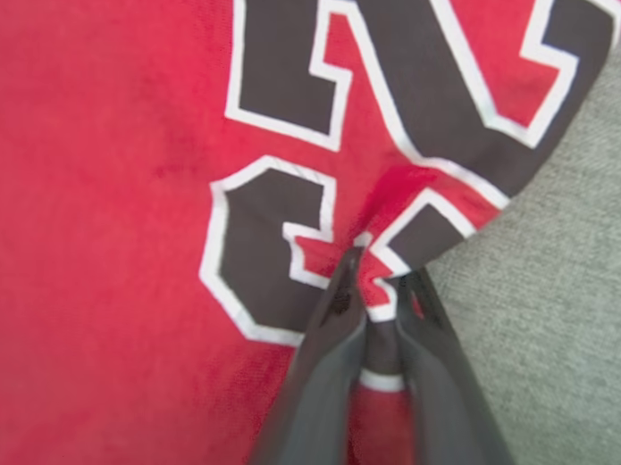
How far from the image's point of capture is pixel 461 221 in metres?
0.08

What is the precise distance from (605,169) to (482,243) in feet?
0.09

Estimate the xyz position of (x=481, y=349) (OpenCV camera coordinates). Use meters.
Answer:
(0.034, 0.024, 0.085)

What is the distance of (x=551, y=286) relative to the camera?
80 mm

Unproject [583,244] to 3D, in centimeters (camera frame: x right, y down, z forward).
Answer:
(5.1, 0.3, 7.7)

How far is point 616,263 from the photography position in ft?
0.25

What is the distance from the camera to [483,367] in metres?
0.09

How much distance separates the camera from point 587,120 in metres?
0.07

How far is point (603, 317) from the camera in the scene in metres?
0.08

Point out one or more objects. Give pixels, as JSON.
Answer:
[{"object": "garment", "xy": [13, 168]}]

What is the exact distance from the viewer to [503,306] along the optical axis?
8.3cm

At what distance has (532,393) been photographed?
83mm

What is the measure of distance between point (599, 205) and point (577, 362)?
31 mm
